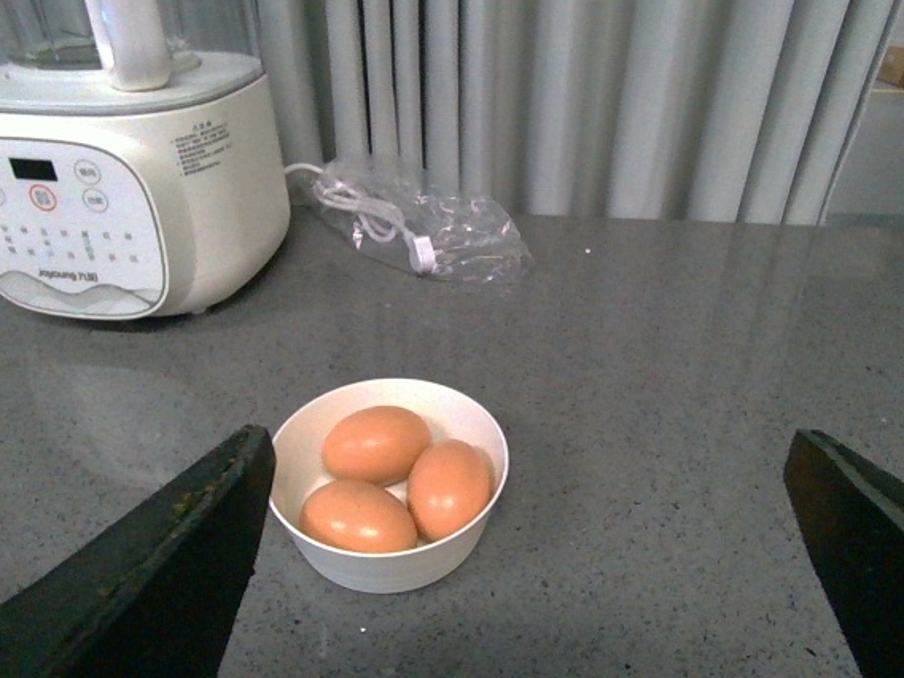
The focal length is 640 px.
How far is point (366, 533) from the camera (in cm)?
28.4
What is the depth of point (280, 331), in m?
0.49
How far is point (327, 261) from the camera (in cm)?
59.8
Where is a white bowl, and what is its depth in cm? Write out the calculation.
Position in the image: (452, 414)
Edges: (381, 593), (396, 379)
Apparent size = √((396 − 381)² + (593 − 379)²) = 215 px
Physical size ≈ 11.6 cm
Depth = focal length × physical size / apparent size = 640 × 11.6 / 215 = 34.5 cm
